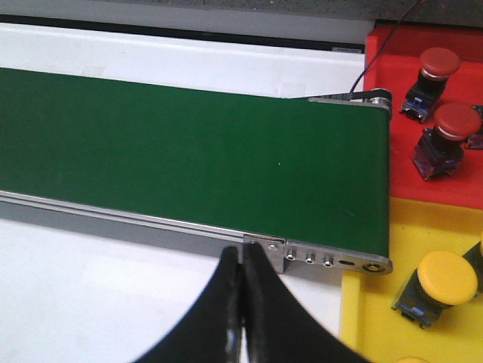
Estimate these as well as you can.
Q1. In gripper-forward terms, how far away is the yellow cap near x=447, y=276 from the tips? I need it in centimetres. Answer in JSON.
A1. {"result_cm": 11.9}

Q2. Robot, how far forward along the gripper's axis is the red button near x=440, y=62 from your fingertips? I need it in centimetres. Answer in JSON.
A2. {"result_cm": 29.0}

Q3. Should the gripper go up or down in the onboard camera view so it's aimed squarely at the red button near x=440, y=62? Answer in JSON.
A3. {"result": "up"}

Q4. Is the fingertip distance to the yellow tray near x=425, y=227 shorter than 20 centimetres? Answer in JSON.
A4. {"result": false}

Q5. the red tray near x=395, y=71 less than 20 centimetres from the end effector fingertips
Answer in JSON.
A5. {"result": false}

